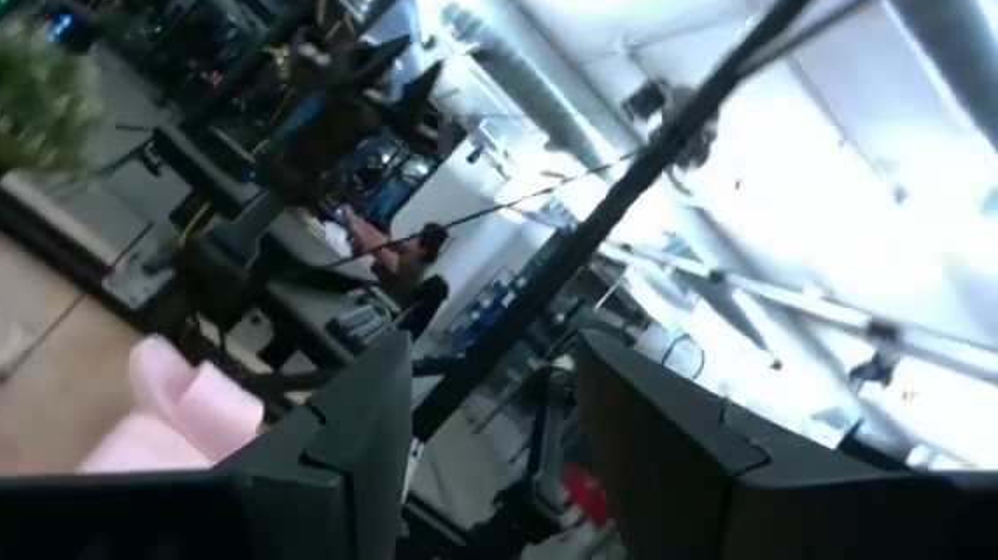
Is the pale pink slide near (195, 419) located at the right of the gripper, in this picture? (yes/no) no
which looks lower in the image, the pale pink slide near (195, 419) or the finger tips the pale pink slide near (195, 419)
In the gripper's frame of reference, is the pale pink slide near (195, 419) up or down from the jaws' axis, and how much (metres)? 0.243 m down
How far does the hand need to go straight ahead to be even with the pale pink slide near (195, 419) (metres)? roughly 0.306 m
